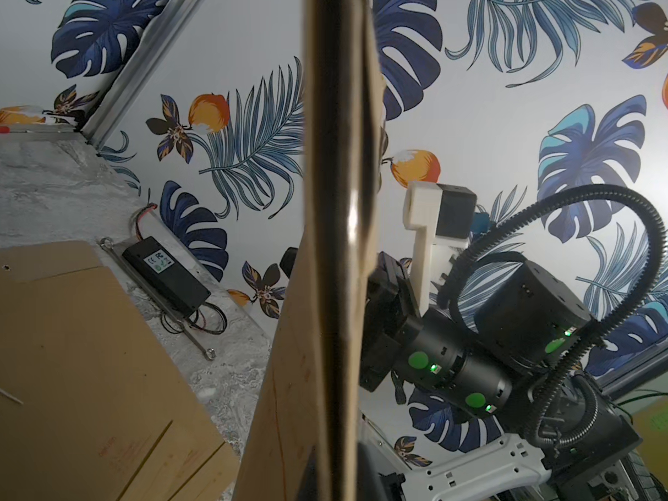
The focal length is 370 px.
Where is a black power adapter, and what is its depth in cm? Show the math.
Position in the image: (165, 274)
Endpoints: (135, 244), (198, 306)
Apparent size = √((198 − 135)² + (306 − 244)²) = 88 px
Actual size ≈ 13.6 cm
Depth = focal length × actual size ÷ apparent size = 370 × 13.6 ÷ 88 = 57.2 cm
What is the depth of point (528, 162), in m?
0.646
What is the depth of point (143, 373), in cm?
49.0
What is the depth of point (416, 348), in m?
0.290
